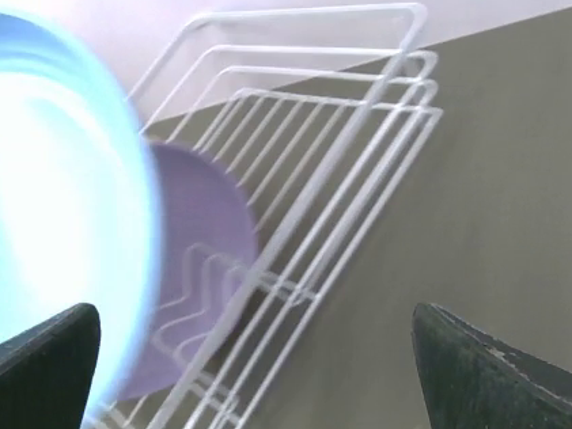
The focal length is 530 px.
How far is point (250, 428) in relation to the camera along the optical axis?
1.299 feet

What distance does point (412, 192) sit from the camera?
1.473 ft

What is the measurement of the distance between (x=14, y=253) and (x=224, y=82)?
46.1cm

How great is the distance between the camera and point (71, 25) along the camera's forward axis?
64.4 centimetres

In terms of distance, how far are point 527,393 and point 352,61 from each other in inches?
21.12

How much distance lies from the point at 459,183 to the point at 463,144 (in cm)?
4.0

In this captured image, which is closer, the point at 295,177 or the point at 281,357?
the point at 281,357

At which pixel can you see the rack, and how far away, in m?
[337,143], 0.526 m

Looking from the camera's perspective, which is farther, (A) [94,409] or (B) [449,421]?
(A) [94,409]

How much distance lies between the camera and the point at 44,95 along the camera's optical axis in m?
0.230

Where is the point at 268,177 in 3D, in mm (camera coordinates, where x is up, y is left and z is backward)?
(38, 18, -547)

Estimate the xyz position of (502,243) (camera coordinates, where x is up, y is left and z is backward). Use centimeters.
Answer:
(-2.1, -15.4, -38.2)

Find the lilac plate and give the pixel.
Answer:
(208, 238)

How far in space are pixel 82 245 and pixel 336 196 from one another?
0.296 metres

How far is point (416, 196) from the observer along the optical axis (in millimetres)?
445

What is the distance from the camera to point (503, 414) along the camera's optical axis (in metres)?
0.094

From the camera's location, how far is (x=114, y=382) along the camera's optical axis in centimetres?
19.2

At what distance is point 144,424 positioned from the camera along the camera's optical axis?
1.455 feet

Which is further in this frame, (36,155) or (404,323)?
(404,323)
